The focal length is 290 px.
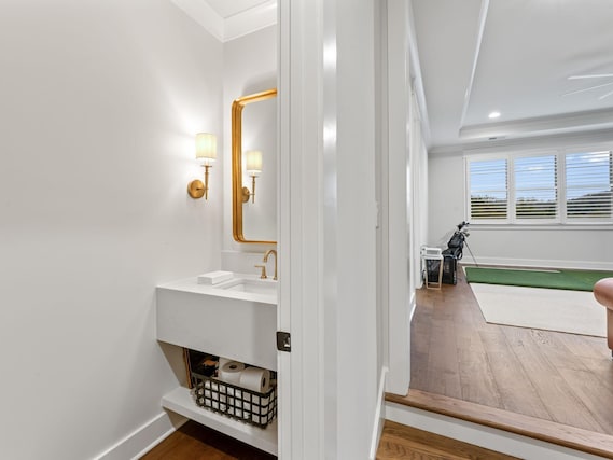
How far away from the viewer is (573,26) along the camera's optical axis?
8.66 feet

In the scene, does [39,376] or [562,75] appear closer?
[39,376]

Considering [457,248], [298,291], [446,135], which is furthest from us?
[446,135]

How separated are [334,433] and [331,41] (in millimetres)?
999

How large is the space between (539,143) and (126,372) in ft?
23.9

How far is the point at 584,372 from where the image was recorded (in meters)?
1.85

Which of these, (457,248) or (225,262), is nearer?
(225,262)

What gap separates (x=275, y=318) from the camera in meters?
1.30

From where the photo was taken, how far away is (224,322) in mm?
1390

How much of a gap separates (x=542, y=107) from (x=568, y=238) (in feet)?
8.53

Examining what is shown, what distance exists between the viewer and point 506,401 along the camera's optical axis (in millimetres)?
1566

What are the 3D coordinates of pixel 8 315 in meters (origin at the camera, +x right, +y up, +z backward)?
(-1.10, -0.31, -1.07)

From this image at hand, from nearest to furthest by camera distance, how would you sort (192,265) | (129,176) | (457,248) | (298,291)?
(298,291)
(129,176)
(192,265)
(457,248)

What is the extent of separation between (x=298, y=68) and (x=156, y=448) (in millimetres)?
1922

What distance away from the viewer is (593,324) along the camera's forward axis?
266 centimetres

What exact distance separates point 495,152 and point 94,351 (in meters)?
7.06

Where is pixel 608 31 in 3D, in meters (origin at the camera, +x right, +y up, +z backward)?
(2.82, 1.85, -2.73)

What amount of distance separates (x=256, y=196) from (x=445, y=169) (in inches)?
220

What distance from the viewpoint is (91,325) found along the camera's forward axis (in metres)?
1.31

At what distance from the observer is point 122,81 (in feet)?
4.79

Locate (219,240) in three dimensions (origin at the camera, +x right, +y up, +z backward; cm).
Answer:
(-63, -8, -210)

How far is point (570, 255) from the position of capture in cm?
555
